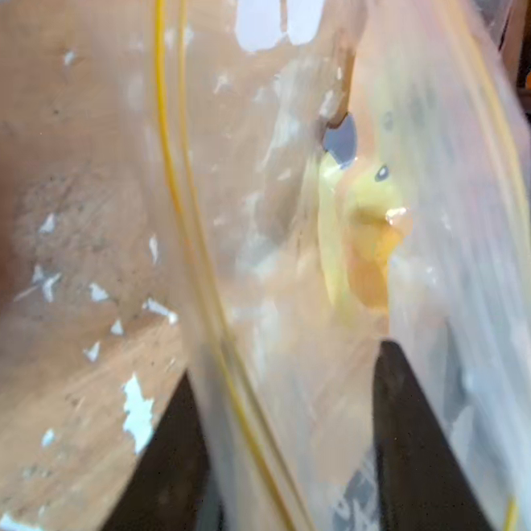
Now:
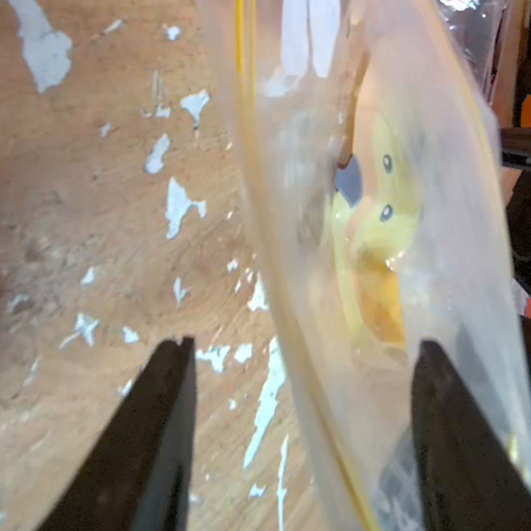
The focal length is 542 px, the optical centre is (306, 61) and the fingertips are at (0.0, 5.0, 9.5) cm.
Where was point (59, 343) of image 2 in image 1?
[13, 298]
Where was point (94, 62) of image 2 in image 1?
out of view
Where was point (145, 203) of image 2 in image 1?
[116, 146]
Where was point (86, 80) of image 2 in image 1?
out of view
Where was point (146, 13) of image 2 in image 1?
out of view
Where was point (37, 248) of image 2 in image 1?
out of view
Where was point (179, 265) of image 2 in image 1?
[155, 220]
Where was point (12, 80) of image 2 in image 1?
out of view
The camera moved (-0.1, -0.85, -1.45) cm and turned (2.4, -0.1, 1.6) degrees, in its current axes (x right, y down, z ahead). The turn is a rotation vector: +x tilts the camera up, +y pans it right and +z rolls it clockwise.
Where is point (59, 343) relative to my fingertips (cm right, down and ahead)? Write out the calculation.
Match in image 1: (13, 298)
Lens distortion: small
With the camera's turn undone = (13, 298) rotated by (-2.4, 0.1, -1.6) degrees = (16, 334)
Shift in x = 16 - 59 = -43 px
Pixels from centre = 16 - 306 = -290 px
Depth = (focal length * move right - pixels from centre * move ahead) / shift = (542 * (-0.1) - (-290) * (-1.45)) / (-43) = (-54.2 - 420.5) / (-43) = -474.7 / (-43) = 11.0 cm
Right of the camera ≈ -5.0 cm
Down from the camera ≈ 5.4 cm
Offset = (right, down, depth) - fingertips = (-5.0, 5.4, 11.0) - (0.0, 5.0, 9.5) = (-5.0, 0.4, 1.5) cm
Is that point where the fingertips would close? no
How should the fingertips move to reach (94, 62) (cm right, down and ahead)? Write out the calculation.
Match in image 1: out of view, so can't triangulate
Depth by eye ≈ 10.7 cm
Right of the camera = (x - centre x) * depth / focal length = (94 - 306) * 10.7 / 542 = -4.2 cm
Down from the camera = (y - centre y) * depth / focal length = (62 - 61) * 10.7 / 542 = 0.0 cm
Offset = (right, down, depth) - fingertips = (-4.2, 0.0, 10.7) - (0.0, 5.0, 9.5) = (-4.2, -5.0, 1.2) cm
Is that point where the fingertips would close? no
